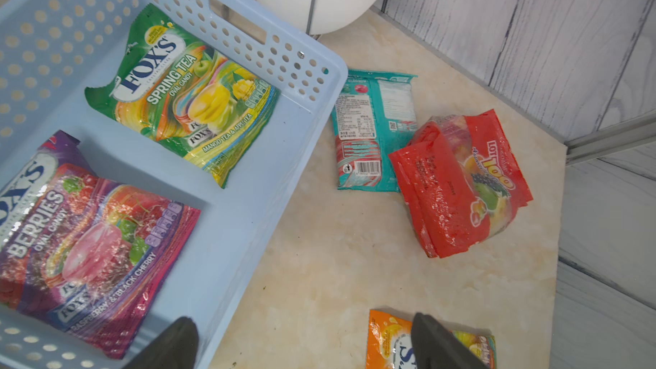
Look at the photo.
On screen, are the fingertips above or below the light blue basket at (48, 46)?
below
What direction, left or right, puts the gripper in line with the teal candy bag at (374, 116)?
right
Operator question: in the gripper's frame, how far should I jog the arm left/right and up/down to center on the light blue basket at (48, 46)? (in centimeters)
left by 22.6 cm and up by 9.3 cm
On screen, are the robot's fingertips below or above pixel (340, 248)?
below
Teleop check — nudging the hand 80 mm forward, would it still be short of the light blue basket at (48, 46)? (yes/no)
yes
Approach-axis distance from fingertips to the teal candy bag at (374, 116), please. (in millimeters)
253 mm
